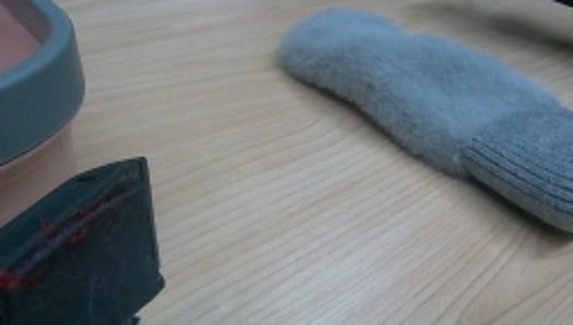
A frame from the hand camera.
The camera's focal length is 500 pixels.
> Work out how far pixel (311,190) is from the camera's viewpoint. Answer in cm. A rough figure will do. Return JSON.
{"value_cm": 22}
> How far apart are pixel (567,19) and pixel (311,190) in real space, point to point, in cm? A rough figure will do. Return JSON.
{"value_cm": 38}
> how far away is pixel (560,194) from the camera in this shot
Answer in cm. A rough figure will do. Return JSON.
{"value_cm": 19}
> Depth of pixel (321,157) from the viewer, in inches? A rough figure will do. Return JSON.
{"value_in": 9}
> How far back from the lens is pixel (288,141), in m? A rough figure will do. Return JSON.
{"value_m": 0.25}
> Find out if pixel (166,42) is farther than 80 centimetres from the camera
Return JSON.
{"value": false}
